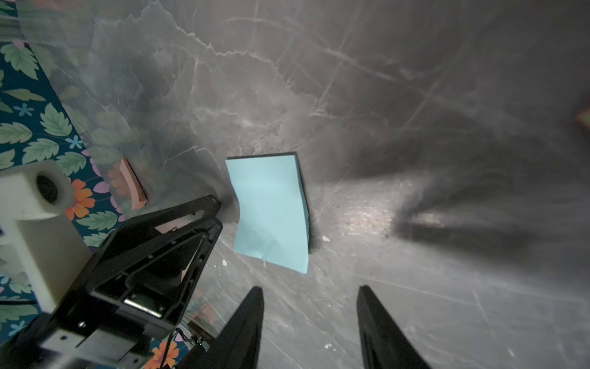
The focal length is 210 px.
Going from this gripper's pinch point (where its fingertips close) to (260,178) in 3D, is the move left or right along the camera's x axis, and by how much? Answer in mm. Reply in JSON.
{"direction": "left", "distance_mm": 32}

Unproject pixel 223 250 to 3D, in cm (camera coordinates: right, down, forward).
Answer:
(-9.6, 7.8, 24.8)

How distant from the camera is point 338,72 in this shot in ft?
0.316

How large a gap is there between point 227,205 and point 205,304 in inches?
11.31

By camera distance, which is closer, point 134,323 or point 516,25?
point 516,25

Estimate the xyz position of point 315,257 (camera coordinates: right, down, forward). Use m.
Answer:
(0.009, 0.053, 0.153)

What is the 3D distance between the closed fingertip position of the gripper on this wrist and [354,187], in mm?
58

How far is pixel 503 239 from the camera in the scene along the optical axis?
0.269 ft

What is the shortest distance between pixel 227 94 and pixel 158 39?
0.297 feet

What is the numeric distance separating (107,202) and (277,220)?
2.270ft

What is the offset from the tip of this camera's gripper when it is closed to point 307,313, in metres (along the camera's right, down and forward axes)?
(0.004, 0.062, 0.092)

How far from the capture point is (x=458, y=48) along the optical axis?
70 millimetres

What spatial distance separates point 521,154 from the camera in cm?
7.0

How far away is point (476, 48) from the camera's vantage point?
6.8cm

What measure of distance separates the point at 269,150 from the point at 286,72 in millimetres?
49

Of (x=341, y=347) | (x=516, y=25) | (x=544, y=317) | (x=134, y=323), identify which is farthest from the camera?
(x=341, y=347)

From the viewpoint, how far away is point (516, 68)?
0.211ft

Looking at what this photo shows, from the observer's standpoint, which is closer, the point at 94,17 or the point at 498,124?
the point at 498,124

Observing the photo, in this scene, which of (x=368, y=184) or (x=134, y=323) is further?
(x=134, y=323)

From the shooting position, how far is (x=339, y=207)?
124mm

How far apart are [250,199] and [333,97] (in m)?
0.106

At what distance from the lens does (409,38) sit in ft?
0.253

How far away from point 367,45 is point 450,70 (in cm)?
3.2

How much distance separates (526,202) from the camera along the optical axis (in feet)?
0.244

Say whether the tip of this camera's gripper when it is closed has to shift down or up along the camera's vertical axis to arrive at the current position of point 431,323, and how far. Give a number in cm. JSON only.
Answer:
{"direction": "down", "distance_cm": 2.3}

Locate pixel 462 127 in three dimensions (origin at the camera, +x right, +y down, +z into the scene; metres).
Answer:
(0.060, -0.018, 0.077)

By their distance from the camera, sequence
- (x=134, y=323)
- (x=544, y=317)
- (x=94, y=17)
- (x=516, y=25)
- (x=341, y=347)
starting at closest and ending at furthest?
1. (x=516, y=25)
2. (x=544, y=317)
3. (x=134, y=323)
4. (x=341, y=347)
5. (x=94, y=17)
